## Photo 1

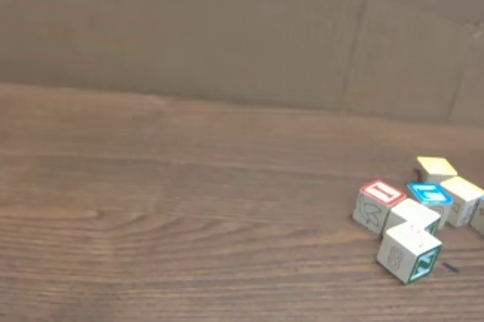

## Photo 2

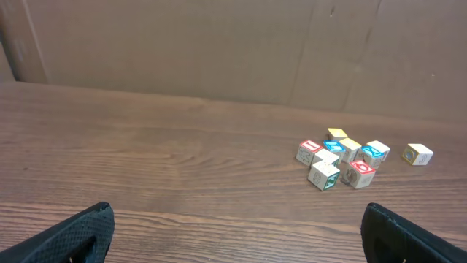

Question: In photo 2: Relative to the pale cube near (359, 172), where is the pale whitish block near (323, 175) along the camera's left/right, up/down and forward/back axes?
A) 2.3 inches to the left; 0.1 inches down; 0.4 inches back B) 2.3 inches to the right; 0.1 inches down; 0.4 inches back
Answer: A

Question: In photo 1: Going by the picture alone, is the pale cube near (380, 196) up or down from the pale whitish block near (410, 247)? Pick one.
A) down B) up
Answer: B

